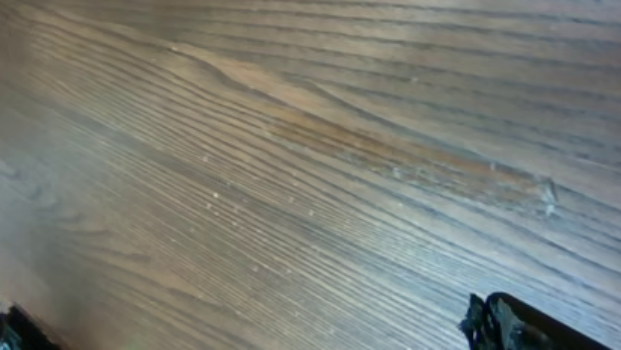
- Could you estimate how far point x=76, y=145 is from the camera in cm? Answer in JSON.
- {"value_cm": 35.2}
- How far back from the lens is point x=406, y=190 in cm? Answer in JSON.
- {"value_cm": 22.3}
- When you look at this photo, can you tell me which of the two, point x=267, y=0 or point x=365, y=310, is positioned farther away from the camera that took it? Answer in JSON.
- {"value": "point x=365, y=310"}
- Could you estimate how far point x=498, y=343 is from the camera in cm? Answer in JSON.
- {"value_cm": 9.6}
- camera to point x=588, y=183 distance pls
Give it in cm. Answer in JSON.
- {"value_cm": 18.6}
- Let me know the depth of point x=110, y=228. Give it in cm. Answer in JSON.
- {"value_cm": 36.4}
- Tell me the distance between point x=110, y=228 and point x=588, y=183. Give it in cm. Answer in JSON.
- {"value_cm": 30.9}
